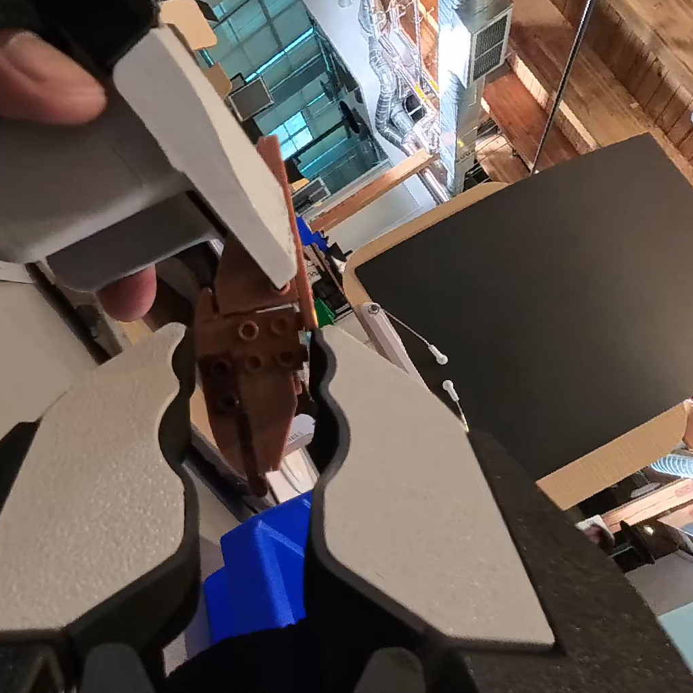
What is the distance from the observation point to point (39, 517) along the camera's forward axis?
0.069m

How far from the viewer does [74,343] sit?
30.3 centimetres

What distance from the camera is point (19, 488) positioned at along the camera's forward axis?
0.072 meters

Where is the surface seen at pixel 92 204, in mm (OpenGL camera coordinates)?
(-54, 30, -109)

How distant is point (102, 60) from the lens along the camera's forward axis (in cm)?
10.0

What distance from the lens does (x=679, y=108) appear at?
14.051 ft

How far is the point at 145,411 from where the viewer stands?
0.091 meters

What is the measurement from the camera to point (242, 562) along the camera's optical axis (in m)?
0.273

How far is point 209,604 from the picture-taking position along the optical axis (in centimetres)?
28.5

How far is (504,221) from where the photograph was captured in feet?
2.149

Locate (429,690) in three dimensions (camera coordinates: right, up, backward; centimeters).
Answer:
(0.9, -4.2, -6.7)
